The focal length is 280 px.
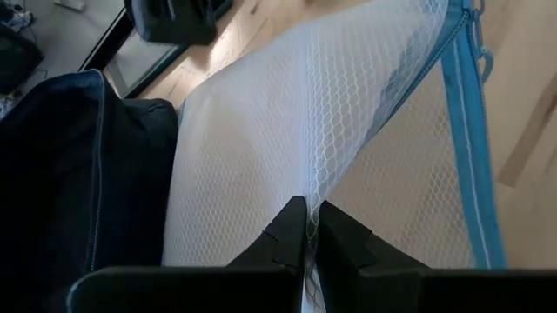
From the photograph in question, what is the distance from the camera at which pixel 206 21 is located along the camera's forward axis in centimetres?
20.6

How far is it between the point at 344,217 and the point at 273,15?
290mm

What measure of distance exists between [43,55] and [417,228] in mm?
3177

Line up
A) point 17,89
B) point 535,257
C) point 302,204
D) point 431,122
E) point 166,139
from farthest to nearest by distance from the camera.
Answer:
1. point 17,89
2. point 166,139
3. point 431,122
4. point 535,257
5. point 302,204

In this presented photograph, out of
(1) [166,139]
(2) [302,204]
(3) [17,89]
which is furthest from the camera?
(3) [17,89]

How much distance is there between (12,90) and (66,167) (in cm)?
284.1

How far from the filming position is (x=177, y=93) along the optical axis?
1.077 feet

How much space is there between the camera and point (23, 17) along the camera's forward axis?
2.544 metres

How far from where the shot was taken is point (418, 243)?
0.581 feet

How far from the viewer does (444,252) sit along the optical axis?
171 mm

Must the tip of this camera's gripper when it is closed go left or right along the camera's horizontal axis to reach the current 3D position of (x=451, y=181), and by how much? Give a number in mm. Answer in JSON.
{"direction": "right", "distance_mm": 103}

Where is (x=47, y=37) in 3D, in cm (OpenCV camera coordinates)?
(-206.3, -107.2, 246.3)

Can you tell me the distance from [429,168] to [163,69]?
320mm

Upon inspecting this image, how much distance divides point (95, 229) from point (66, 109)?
9.04 inches

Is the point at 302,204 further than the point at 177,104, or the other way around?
the point at 177,104

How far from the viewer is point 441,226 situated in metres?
0.177

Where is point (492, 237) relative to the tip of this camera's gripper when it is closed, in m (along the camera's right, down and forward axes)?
(0.116, 0.028, 0.056)

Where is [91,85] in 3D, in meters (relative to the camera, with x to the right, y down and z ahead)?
(-0.197, -0.077, 0.291)

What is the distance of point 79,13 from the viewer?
94.26 inches

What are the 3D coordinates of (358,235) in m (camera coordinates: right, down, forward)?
(0.020, 0.019, 0.072)

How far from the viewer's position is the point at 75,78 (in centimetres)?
29.7

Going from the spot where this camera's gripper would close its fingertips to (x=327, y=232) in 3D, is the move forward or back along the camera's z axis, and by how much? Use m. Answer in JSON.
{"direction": "back", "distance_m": 0.033}

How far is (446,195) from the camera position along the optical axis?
18.3 centimetres

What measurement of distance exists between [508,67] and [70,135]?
0.465 m

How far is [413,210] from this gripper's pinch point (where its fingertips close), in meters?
0.109

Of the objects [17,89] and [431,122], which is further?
[17,89]

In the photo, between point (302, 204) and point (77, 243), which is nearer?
point (302, 204)
